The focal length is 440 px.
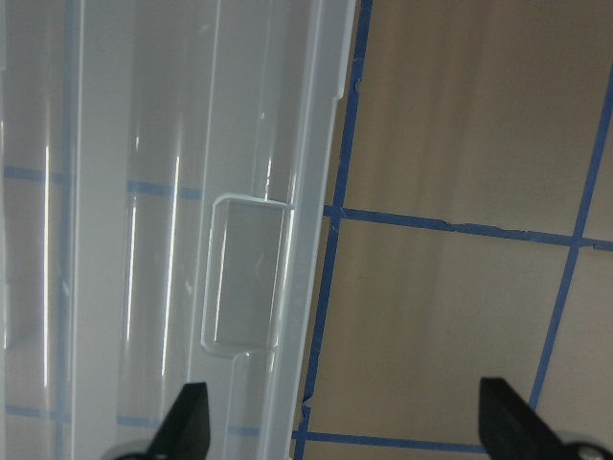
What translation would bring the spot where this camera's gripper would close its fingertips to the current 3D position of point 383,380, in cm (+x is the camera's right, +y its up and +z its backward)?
(6.3, -9.9, -29.7)

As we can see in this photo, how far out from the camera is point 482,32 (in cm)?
38.9

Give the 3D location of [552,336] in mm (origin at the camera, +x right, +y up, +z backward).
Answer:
(248, -114, -457)

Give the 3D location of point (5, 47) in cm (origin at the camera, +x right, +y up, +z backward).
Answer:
(-25.7, 15.1, -36.8)

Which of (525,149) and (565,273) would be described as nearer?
(525,149)

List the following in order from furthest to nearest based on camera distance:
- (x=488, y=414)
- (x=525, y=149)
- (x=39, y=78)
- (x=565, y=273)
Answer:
1. (x=565, y=273)
2. (x=525, y=149)
3. (x=39, y=78)
4. (x=488, y=414)

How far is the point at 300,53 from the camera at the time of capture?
1.260ft

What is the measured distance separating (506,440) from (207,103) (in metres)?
0.345

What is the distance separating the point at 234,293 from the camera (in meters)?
0.427

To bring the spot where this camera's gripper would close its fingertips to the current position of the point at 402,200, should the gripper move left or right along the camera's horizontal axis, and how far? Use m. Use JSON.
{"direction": "right", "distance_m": 0.074}

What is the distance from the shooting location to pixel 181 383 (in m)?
0.444

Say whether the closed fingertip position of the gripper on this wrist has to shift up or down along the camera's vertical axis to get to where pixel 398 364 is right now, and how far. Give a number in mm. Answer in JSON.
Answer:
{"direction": "down", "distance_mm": 81}

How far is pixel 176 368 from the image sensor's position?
1.443ft

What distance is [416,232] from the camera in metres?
0.425

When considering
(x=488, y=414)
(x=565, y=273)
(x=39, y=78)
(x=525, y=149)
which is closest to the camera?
(x=488, y=414)

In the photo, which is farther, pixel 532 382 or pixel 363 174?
pixel 532 382

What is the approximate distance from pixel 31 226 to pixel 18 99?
0.367ft

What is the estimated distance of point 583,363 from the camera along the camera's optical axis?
0.466 meters

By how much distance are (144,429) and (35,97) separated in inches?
13.15

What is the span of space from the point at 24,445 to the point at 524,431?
511mm

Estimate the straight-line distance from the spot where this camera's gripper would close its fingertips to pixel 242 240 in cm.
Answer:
27.2

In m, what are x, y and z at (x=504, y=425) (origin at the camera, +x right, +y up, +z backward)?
(0.055, -0.057, -0.127)

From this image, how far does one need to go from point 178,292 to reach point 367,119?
240 millimetres

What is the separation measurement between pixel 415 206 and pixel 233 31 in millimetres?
225

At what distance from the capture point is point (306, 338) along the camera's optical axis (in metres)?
0.442

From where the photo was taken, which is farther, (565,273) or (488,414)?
(565,273)

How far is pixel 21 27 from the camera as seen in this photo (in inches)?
14.40
